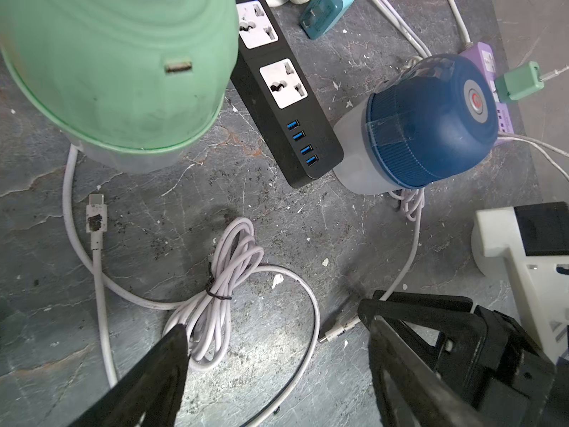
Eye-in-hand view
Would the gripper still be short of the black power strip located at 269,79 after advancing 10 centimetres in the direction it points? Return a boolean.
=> true
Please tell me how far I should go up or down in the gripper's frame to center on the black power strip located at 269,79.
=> up: 8.5 centimetres
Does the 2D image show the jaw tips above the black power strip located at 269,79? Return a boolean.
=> false
